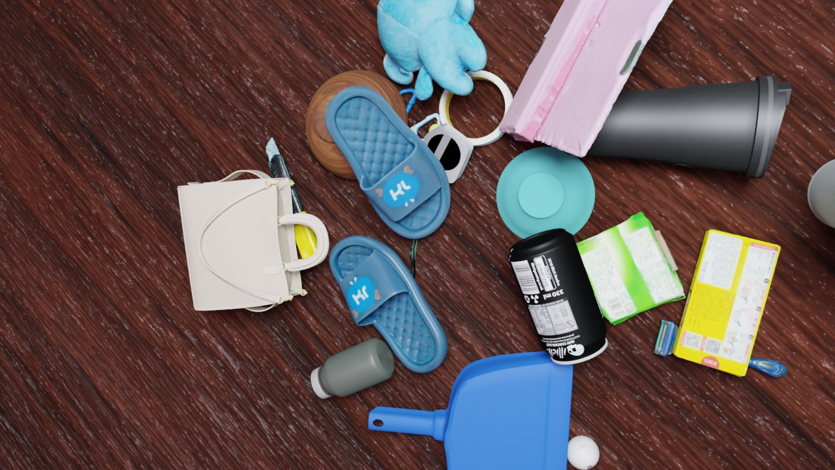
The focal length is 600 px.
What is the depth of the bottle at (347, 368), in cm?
81.9
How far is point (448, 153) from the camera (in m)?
0.761
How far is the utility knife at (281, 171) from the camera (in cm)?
85.1
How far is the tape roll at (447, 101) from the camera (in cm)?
76.3
